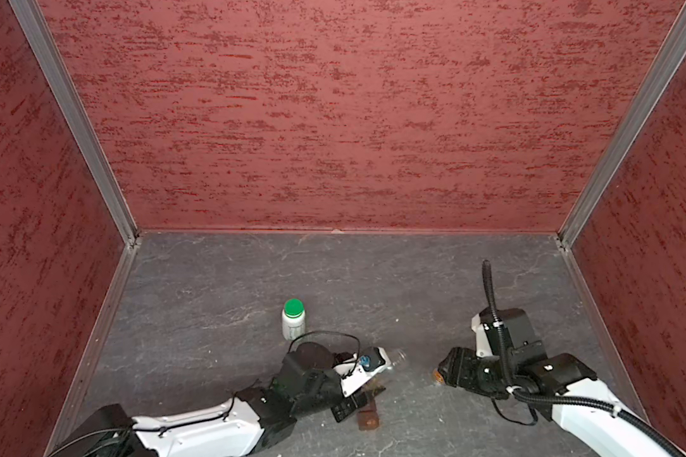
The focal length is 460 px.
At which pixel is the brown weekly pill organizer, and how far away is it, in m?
(367, 417), 0.901 m
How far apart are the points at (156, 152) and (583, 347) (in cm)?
107.4
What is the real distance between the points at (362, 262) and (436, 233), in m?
0.235
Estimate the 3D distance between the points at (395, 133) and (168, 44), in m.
0.497
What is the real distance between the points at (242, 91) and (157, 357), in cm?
60.1
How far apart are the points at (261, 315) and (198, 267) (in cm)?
22.8
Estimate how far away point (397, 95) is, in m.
0.950
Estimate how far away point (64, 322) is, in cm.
98.0
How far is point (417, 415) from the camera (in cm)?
92.2
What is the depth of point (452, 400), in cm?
94.2
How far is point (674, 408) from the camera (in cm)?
89.3
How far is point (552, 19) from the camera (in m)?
0.842
